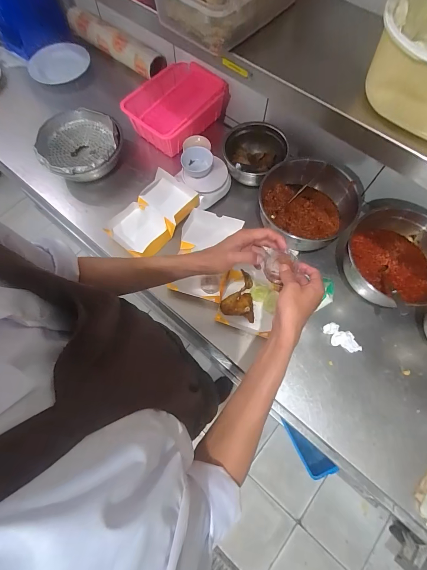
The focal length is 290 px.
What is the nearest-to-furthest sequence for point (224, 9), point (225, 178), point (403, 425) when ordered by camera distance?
point (224, 9), point (403, 425), point (225, 178)

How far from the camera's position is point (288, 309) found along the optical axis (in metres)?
0.415

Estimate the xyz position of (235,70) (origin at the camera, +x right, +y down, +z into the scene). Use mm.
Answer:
(39, -379, 508)

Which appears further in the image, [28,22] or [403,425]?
[28,22]

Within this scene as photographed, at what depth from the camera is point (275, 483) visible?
4.392 ft

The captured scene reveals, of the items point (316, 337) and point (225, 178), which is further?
point (225, 178)

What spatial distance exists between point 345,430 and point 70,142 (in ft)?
3.764

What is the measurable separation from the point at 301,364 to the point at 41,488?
25.25 inches

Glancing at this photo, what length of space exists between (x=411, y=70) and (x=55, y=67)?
1.259 meters

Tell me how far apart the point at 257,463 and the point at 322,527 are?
14.17 inches

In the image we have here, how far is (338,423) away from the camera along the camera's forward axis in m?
0.683

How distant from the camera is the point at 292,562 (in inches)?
50.10

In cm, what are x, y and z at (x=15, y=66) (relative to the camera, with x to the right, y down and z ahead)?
(-76.2, -84.3, 110.5)

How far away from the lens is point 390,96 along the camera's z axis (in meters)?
0.398

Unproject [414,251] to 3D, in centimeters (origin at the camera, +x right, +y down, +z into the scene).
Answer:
(53.4, -8.9, 76.1)

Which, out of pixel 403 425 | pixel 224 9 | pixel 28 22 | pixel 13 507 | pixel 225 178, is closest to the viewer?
pixel 13 507

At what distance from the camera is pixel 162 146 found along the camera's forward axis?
938 mm

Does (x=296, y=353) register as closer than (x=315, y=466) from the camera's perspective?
Yes

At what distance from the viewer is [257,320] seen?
770 mm

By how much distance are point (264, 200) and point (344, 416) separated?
1.970ft

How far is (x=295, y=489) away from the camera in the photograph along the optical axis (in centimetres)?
130.8

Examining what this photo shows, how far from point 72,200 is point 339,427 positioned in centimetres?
97.4

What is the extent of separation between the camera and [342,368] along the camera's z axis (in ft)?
2.354
